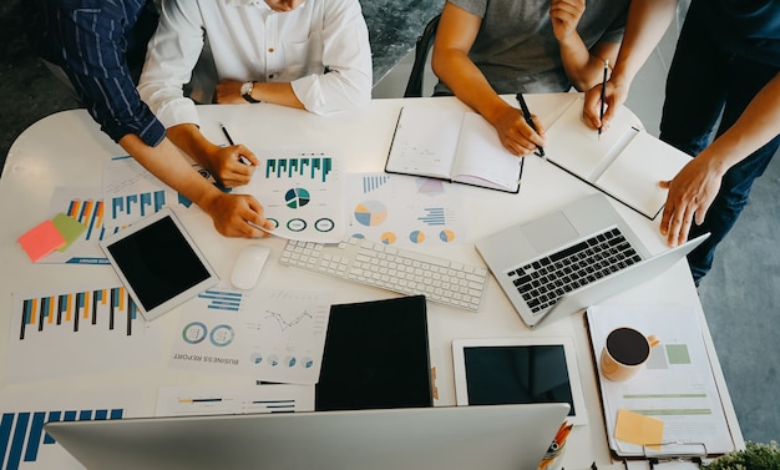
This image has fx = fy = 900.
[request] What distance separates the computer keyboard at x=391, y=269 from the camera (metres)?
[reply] 1.27 m
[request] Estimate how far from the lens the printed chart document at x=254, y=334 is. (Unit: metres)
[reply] 1.21 m
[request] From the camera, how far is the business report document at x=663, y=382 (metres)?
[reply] 1.17 m
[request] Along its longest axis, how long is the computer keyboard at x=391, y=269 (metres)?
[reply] 0.29 m
